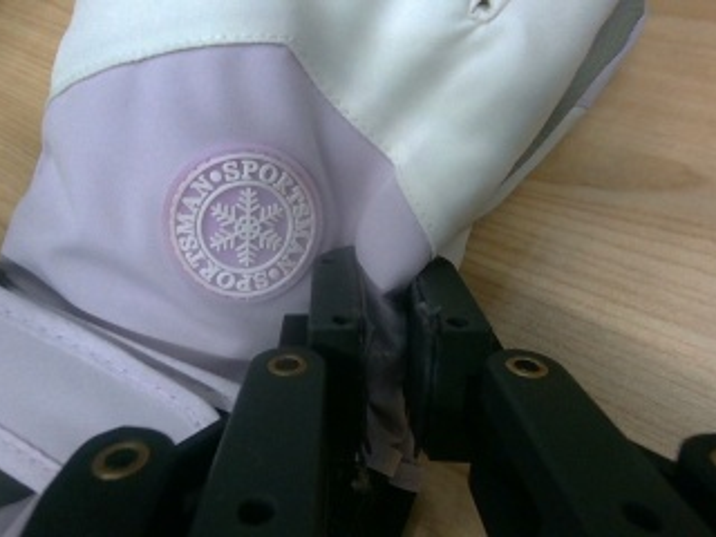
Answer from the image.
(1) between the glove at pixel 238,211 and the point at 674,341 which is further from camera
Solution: the point at 674,341
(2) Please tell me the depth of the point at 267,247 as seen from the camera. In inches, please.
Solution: about 3.5 inches
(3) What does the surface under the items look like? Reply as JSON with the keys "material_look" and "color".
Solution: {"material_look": "wood grain", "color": "light brown"}
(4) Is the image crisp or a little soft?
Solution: A little soft
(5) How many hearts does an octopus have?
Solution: Three
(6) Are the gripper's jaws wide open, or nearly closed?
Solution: Nearly closed
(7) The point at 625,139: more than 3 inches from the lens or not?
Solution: yes
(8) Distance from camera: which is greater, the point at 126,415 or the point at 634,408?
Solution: the point at 634,408
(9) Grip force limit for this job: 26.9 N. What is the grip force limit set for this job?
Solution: 26.9 N
